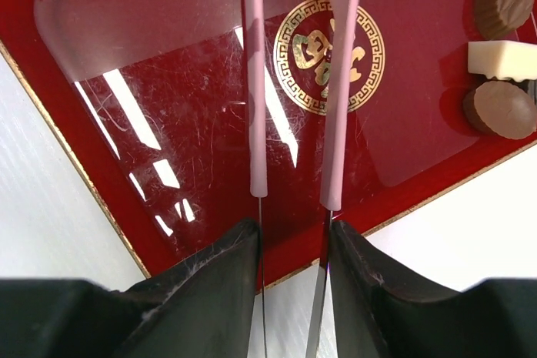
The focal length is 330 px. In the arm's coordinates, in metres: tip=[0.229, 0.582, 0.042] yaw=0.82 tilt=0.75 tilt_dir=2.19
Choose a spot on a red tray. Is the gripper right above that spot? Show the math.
Red tray: at (164, 115)
Where the gripper would land: (286, 213)
Error right in the image: about -0.057 m
Error up in the image: about 0.048 m
Image right, in the arm's axes = (cos(yaw), sin(yaw)) = (cos(0.82), sin(0.82)) = (0.682, 0.731)
Image up, in the arm's axes = (-sin(yaw), cos(yaw)) = (-0.731, 0.682)
Move = error right * image right + error up * image up = -0.057 * (0.682, 0.731) + 0.048 * (-0.731, 0.682) = (-0.074, -0.009) m
Target = tip + move = (0.229, 0.582) + (-0.074, -0.009) = (0.155, 0.573) m
Length of the move = sqrt((-0.074)^2 + (-0.009)^2) = 0.075 m
Lined up (within 0.02 m)? 0.075 >= 0.02, so no
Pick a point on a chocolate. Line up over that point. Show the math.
Chocolate: at (499, 107)
Where the gripper would land: (286, 213)
Error right in the image: about 0.102 m
Error up in the image: about 0.054 m
Image right, in the arm's axes = (cos(yaw), sin(yaw)) = (cos(0.82), sin(0.82)) = (0.682, 0.731)
Image up, in the arm's axes = (-sin(yaw), cos(yaw)) = (-0.731, 0.682)
Move = error right * image right + error up * image up = 0.102 * (0.682, 0.731) + 0.054 * (-0.731, 0.682) = (0.030, 0.111) m
Target = tip + move = (0.229, 0.582) + (0.030, 0.111) = (0.259, 0.693) m
Length of the move = sqrt(0.030^2 + 0.111^2) = 0.115 m
Lined up to begin with (within 0.02 m)? 0.115 >= 0.02, so no
